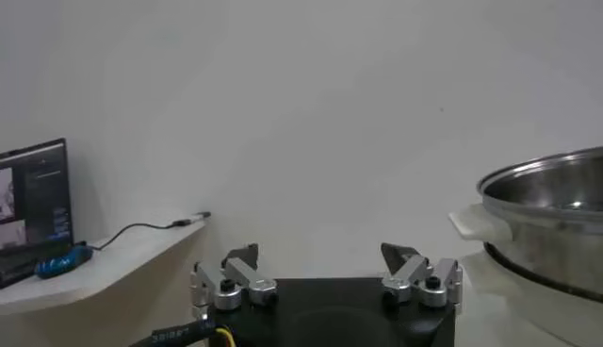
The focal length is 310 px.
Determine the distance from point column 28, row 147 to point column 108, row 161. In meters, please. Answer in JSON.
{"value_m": 0.192}
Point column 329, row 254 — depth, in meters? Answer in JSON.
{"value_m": 0.704}
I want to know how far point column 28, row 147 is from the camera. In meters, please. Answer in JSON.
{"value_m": 0.745}
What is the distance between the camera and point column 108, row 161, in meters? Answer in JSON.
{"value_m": 0.756}
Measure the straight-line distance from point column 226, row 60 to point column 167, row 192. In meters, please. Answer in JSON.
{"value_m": 0.338}
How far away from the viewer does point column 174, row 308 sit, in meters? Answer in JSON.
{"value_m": 0.779}
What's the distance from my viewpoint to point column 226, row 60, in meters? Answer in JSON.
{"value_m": 0.686}
